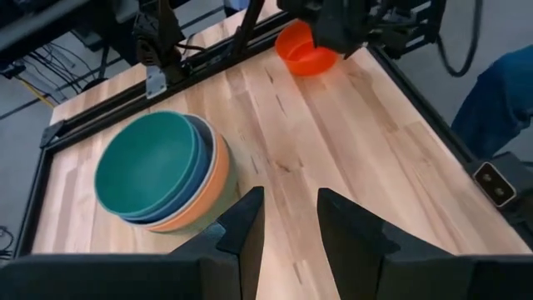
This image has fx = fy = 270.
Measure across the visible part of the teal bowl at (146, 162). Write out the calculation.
Physical span: about 14.6 cm
Opposite edges: (104, 207), (188, 122)
Span in pixels = sqrt((188 - 104)^2 + (207 - 122)^2) = 120 px
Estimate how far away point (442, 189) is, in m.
0.33
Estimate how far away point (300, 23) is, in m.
0.51
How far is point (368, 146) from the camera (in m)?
0.39
